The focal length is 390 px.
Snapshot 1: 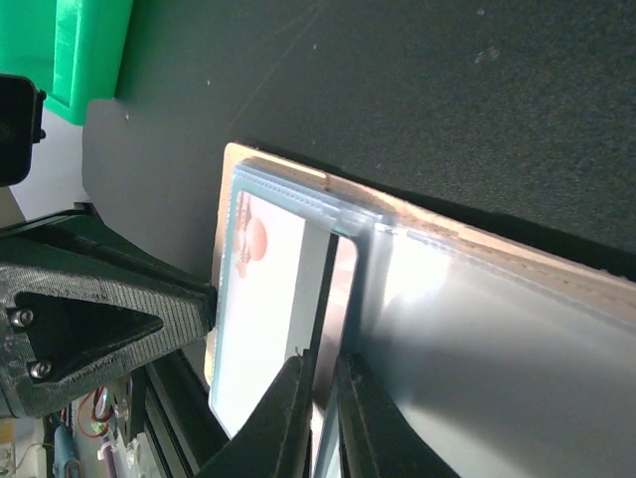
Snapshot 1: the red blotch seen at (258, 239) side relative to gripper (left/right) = left
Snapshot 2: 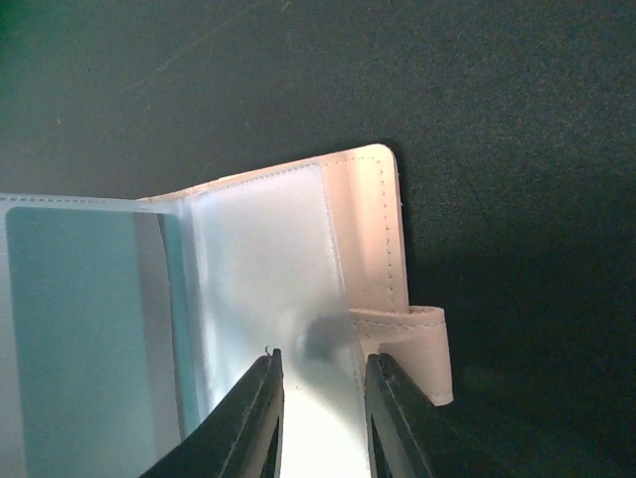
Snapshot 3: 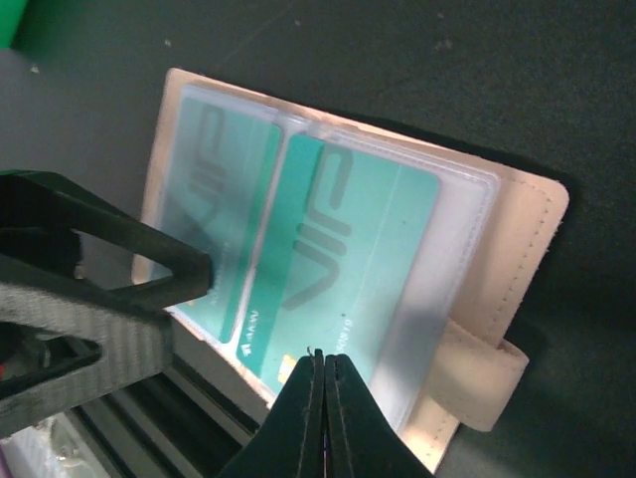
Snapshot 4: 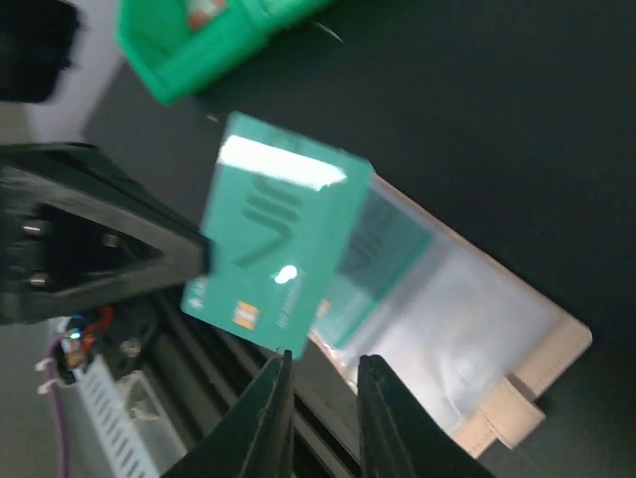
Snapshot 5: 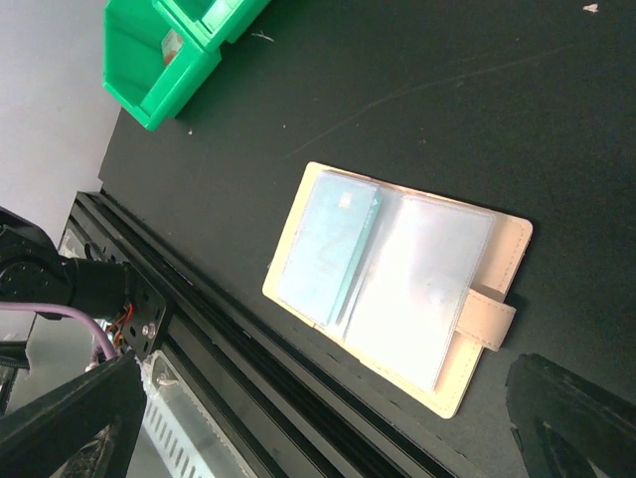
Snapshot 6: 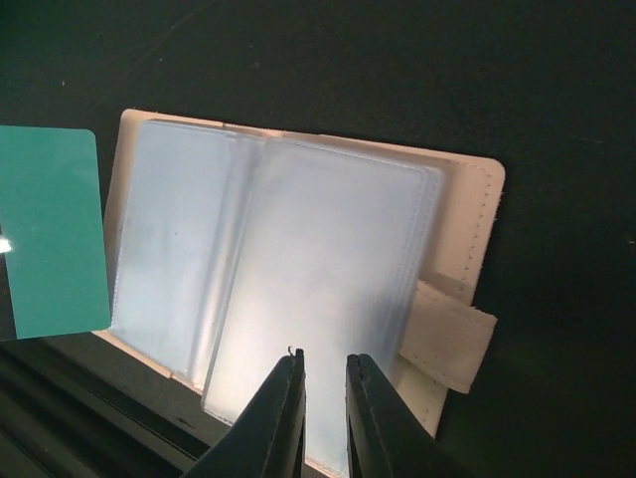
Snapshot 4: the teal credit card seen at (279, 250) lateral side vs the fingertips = left
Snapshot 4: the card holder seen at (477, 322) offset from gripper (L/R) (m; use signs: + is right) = 0.076
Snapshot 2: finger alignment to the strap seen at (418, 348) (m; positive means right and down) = [0.020, -0.013]
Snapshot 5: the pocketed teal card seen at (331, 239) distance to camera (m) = 0.254
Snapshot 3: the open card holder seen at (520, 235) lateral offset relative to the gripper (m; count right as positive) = 0.045
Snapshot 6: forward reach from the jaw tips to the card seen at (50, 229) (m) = 0.068
